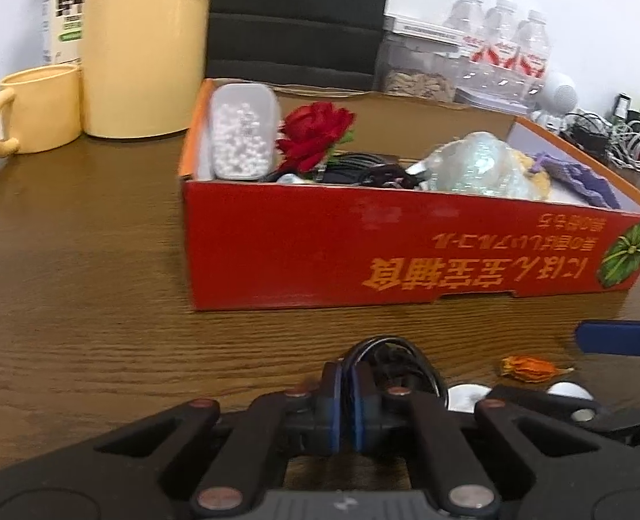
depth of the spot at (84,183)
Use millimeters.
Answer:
316 millimeters.
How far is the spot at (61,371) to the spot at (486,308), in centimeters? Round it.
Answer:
23 centimeters.
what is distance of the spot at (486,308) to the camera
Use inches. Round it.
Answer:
9 inches.
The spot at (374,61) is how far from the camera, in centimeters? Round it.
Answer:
53 centimeters.
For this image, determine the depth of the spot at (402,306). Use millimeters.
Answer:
233 millimeters.
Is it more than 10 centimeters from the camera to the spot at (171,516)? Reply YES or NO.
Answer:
NO.
